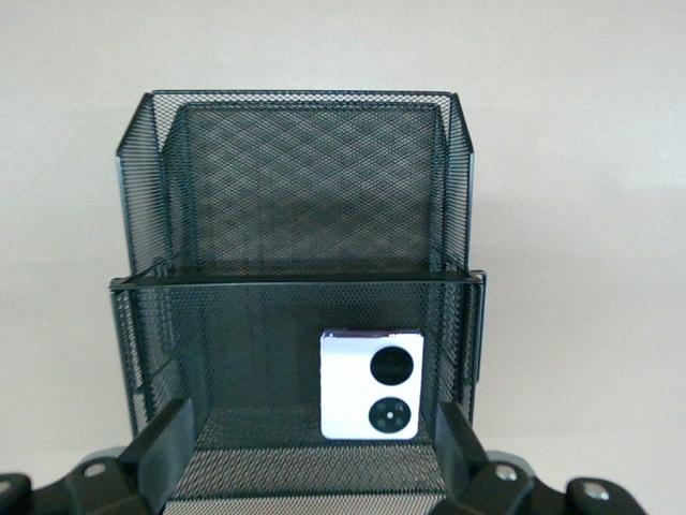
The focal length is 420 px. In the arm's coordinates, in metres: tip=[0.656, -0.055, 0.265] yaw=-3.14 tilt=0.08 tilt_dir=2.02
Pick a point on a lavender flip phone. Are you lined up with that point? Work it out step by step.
Lavender flip phone: at (372, 400)
Where the gripper would land: (323, 268)
Offset right in the image ≈ 0.036 m
Offset up in the image ≈ -0.070 m
Image right, in the arm's axes = (cos(yaw), sin(yaw)) = (cos(-3.14), sin(-3.14)) = (-1.000, -0.002)
Image up, in the arm's axes = (-sin(yaw), cos(yaw)) = (0.002, -1.000)
Move = offset right × image right + offset up × image up = 0.036 × (-1.000, -0.002) + (-0.070) × (0.002, -1.000) = (-0.036, 0.070) m
Goal = tip + move = (0.656, -0.055) + (-0.036, 0.070) = (0.620, 0.015) m
Length of the move = √((-0.036)² + 0.070²) = 0.079 m
Lined up (within 0.02 m)? 0.079 ≥ 0.02, so no
